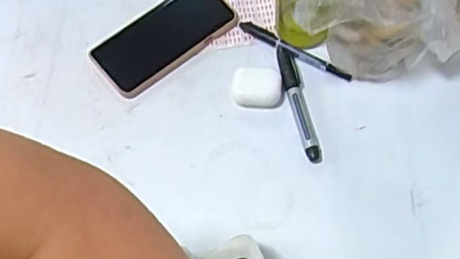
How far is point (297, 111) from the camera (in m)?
0.561
